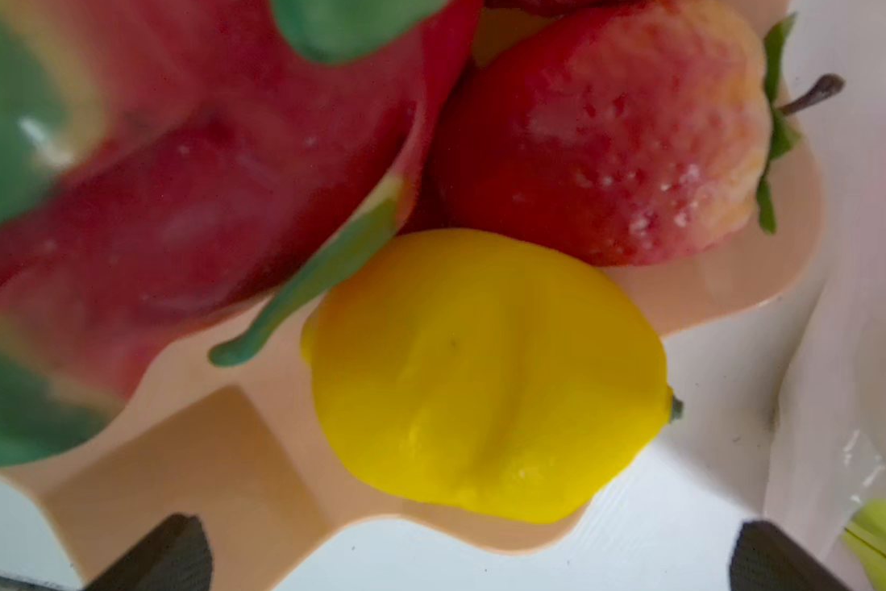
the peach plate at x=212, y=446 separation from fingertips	89 mm
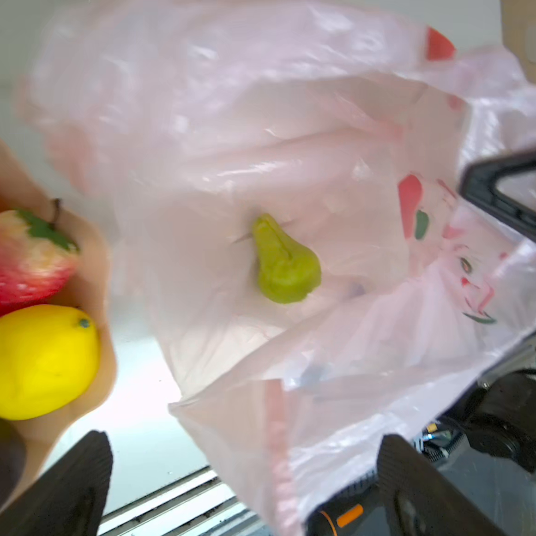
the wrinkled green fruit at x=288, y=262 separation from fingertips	211 mm
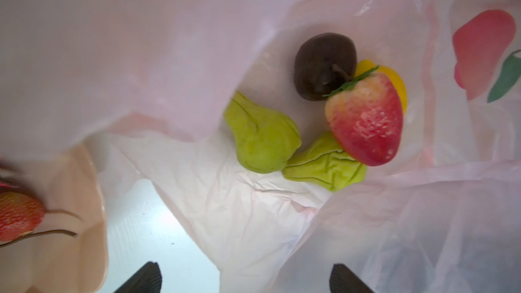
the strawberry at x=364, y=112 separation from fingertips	144 mm
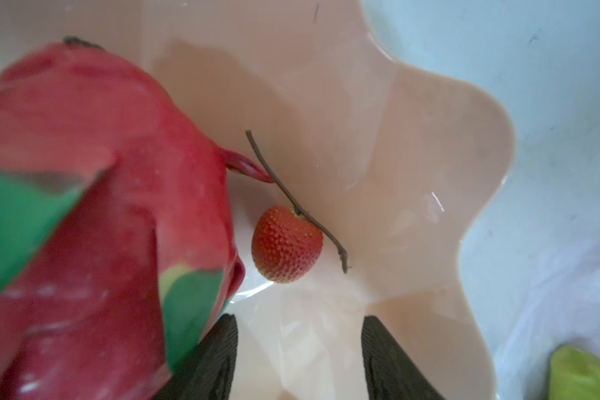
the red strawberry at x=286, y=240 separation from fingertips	37 mm
